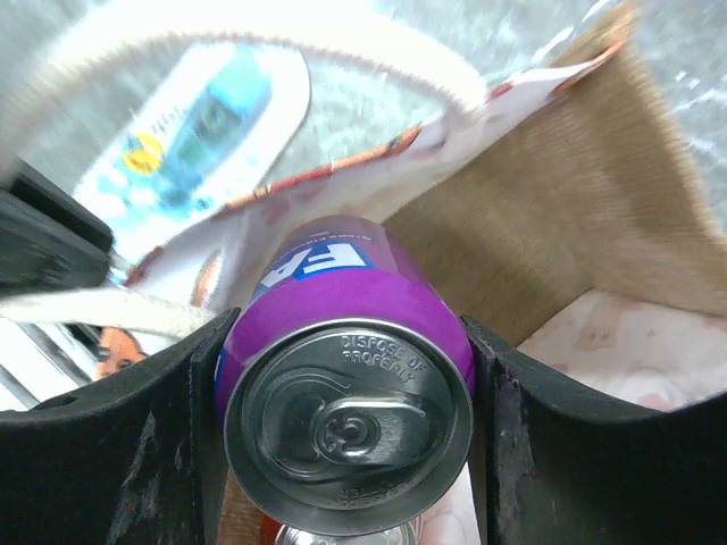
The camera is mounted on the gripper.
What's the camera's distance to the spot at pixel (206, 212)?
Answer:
around 10.1 inches
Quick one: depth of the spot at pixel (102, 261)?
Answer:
around 5.3 inches
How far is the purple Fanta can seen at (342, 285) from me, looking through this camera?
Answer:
around 4.0 inches
